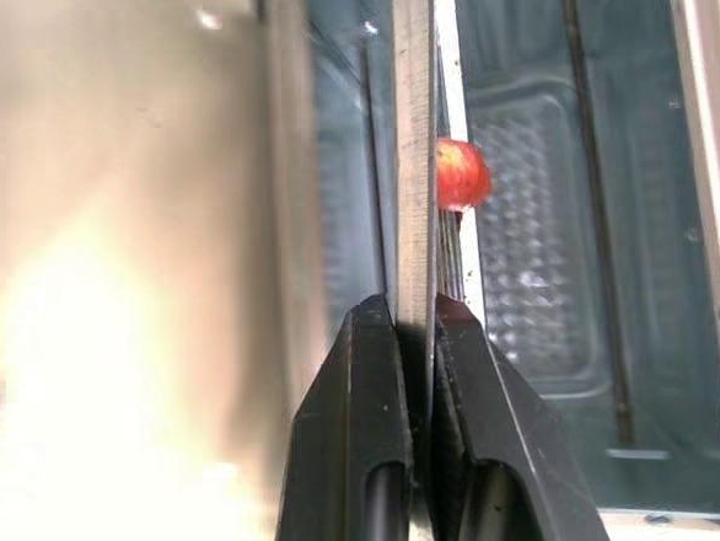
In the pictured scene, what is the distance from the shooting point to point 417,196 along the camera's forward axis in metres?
0.074

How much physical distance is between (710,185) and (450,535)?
0.149m

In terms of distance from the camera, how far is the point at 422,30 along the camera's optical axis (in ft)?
0.240

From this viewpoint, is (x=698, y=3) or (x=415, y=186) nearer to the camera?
(x=415, y=186)

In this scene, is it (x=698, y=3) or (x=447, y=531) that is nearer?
(x=447, y=531)

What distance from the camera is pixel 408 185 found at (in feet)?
0.246

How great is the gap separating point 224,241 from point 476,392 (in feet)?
0.613

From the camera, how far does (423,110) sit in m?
0.073

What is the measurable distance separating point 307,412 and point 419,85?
0.051 meters

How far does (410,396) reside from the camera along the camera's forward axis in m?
0.070

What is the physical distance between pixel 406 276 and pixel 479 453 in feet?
0.090

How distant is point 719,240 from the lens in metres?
0.154

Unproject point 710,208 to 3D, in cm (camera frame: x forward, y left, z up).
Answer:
(15.6, -11.3, 2.0)

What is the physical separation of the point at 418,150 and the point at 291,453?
1.84 inches

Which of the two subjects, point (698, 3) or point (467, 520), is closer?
point (467, 520)

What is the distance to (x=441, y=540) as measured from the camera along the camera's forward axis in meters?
0.064

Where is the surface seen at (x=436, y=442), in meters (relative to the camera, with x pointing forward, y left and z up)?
(0.066, -0.010, -0.023)

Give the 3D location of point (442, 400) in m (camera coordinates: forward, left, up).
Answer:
(0.065, -0.011, -0.017)

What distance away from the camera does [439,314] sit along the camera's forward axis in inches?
2.97

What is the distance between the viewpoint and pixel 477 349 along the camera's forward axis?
6.9 centimetres
